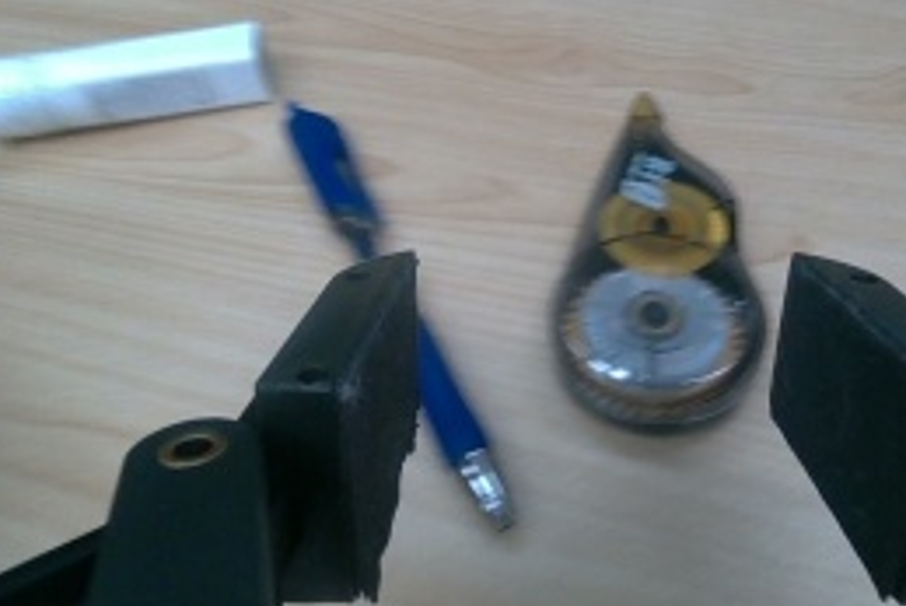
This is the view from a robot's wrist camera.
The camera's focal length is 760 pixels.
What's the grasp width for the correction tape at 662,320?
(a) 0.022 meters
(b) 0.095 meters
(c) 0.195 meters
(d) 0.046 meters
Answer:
(d)
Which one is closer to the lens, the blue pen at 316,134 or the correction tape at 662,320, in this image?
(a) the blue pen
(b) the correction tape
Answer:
(b)
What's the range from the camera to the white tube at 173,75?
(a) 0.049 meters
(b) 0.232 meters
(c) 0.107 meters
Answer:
(b)
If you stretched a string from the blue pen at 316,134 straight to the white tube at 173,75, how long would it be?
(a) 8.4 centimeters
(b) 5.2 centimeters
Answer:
(b)
